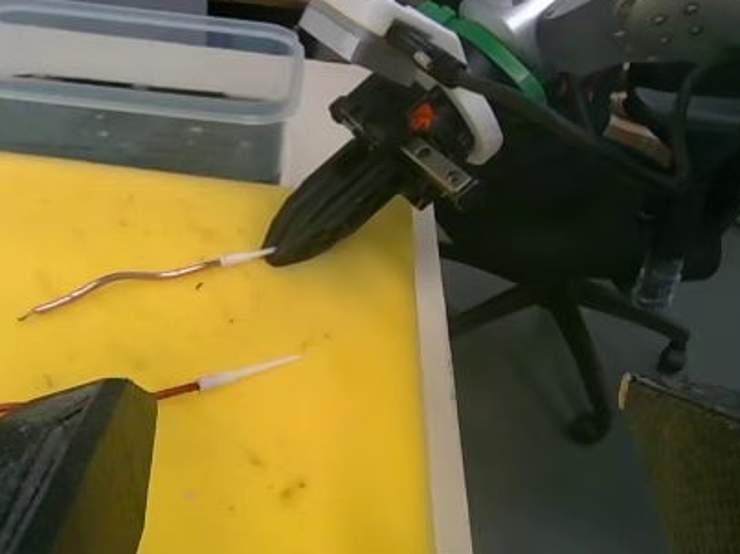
the surface at x=548, y=17 distance from lens (centimetres)	32.4
lens-to-surface at x=250, y=244 distance (centimetres)	35.2
the surface at x=544, y=10 distance from lens (centimetres)	32.5
